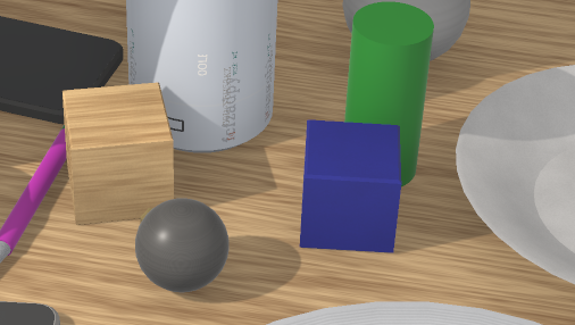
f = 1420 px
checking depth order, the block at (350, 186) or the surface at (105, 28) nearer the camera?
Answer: The block at (350, 186)
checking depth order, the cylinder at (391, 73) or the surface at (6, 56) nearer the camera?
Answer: The cylinder at (391, 73)
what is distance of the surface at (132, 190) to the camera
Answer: 25.0 inches
